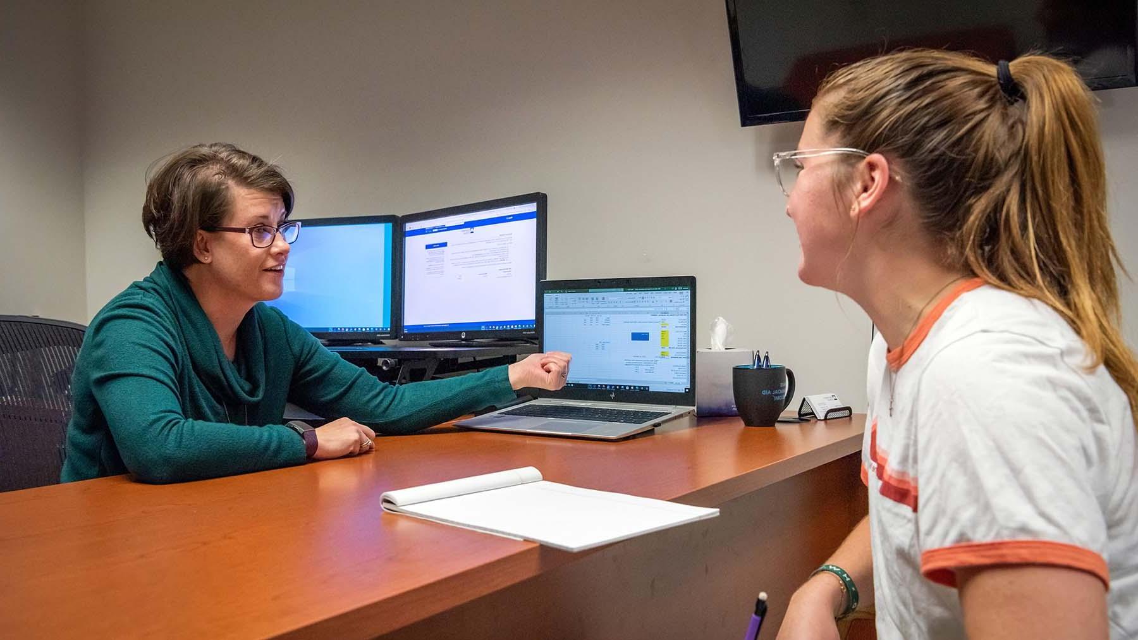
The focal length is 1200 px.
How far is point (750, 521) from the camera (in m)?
1.962
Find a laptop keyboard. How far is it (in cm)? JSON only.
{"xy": [585, 413], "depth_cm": 204.6}
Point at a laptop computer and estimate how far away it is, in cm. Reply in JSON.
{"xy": [610, 358], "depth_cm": 217.2}
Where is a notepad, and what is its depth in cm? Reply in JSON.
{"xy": [540, 510], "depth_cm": 137.6}
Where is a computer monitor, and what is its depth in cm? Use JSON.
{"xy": [473, 270], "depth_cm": 253.8}
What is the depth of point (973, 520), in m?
1.133
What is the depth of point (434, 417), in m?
2.004
